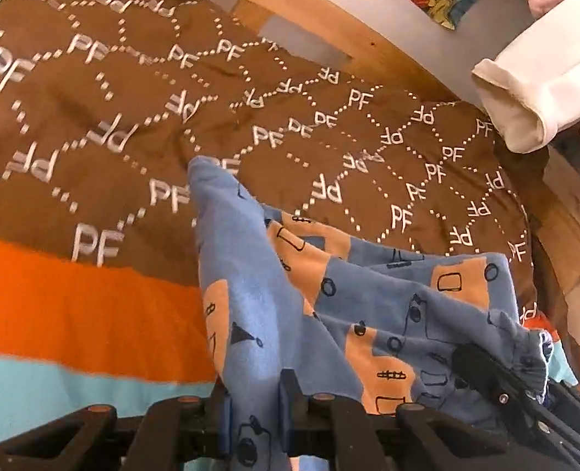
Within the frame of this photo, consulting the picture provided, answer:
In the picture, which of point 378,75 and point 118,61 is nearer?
point 118,61

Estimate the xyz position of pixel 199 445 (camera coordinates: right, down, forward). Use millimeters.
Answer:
(-21, 49, 85)

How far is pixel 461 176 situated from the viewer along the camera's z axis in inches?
20.38

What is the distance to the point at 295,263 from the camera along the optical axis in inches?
8.82

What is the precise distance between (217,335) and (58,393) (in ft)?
0.313

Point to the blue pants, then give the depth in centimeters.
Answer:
[251,285], 15.1 centimeters

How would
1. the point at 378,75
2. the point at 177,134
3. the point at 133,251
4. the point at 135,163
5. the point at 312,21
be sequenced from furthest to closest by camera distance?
the point at 378,75 → the point at 312,21 → the point at 177,134 → the point at 135,163 → the point at 133,251

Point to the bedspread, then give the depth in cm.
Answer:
[31, 82], 22.3 cm

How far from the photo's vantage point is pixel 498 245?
1.519 feet

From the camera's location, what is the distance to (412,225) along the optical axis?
0.431m

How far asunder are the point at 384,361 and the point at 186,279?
0.137 m

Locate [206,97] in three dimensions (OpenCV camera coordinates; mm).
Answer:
(-75, -131, 362)

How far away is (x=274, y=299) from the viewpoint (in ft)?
0.517

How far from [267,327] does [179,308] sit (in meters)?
0.119

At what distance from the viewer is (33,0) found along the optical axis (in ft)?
0.765

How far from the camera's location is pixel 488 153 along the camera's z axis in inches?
20.95

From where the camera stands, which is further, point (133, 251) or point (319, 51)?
point (319, 51)

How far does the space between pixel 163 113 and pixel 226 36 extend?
196 millimetres

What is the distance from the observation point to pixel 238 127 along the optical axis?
37.3 cm
